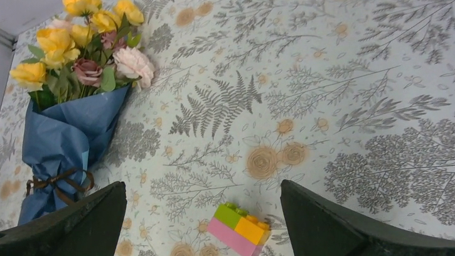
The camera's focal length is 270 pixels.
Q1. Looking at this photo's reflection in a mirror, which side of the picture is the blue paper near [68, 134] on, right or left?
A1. Right

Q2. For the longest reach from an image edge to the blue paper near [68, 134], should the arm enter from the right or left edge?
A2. Right

